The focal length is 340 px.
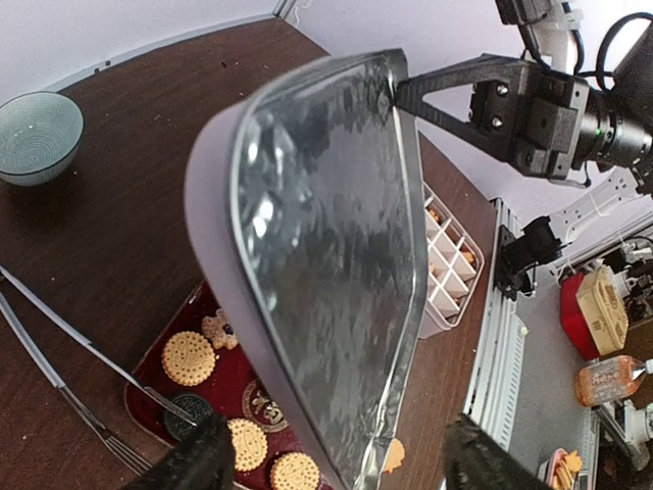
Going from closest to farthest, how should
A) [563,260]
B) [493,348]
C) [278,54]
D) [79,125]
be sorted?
[79,125] → [493,348] → [278,54] → [563,260]

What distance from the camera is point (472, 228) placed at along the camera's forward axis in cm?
66.2

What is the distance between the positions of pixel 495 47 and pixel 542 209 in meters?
0.43

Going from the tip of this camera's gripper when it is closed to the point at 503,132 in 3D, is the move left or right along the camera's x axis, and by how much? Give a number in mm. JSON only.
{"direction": "right", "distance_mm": 102}

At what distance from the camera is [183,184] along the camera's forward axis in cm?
36.2

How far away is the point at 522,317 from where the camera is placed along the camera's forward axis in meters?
0.62

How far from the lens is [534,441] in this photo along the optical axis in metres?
0.48

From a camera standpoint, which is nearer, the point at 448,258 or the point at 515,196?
the point at 448,258

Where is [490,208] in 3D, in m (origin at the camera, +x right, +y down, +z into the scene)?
(0.368, -0.110, 0.755)

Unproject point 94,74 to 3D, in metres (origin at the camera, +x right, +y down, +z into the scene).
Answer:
(-0.345, -0.260, 0.363)

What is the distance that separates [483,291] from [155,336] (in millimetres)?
528

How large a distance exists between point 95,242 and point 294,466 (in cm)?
28.6

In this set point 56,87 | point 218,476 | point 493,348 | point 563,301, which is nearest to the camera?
point 218,476

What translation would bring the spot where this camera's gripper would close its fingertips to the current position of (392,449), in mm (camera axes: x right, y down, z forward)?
(61, 159, 238)

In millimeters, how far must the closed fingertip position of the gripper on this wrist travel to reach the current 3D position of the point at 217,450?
36

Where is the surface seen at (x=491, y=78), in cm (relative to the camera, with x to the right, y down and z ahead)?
(9.2, -10.4, 17.0)

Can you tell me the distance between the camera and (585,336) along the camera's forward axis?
683 millimetres

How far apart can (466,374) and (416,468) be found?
0.17m

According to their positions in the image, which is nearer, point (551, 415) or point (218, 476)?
point (218, 476)

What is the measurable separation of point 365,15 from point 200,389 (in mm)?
793

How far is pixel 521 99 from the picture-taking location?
6.72 inches

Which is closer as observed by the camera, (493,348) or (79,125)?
(79,125)

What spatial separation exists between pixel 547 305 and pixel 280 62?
79.0 centimetres

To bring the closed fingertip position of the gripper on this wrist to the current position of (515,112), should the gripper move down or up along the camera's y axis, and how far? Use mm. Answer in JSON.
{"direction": "up", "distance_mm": 139}

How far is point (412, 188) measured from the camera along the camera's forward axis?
0.727 ft

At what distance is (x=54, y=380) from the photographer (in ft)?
0.68

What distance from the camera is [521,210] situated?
811 mm
